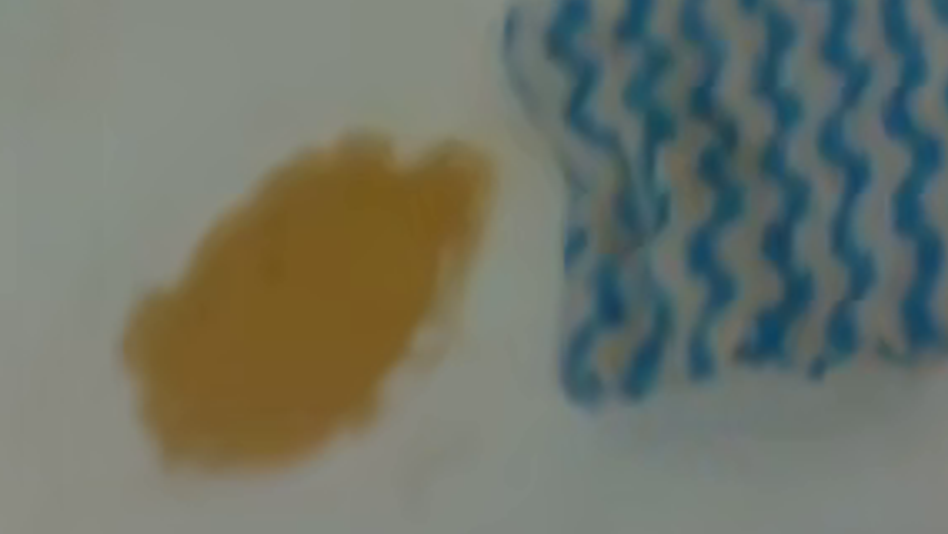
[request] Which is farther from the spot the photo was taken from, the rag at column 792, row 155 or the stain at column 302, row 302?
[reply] the stain
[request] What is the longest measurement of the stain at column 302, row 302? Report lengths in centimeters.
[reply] ~9.6 cm
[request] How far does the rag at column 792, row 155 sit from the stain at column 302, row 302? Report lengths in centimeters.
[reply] ~12.1 cm
